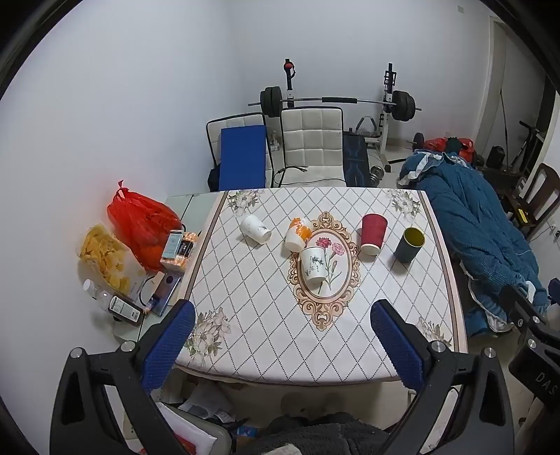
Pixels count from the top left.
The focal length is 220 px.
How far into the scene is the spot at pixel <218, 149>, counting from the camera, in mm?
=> approximately 1354 mm
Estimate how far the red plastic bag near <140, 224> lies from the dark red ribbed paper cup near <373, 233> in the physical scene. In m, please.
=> approximately 0.76 m
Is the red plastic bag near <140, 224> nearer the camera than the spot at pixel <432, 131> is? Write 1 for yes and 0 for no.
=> 1
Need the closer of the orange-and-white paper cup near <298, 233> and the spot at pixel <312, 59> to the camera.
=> the orange-and-white paper cup near <298, 233>
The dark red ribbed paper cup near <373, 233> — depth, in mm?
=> approximately 599 mm
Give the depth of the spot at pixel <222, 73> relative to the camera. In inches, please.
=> approximately 51 in
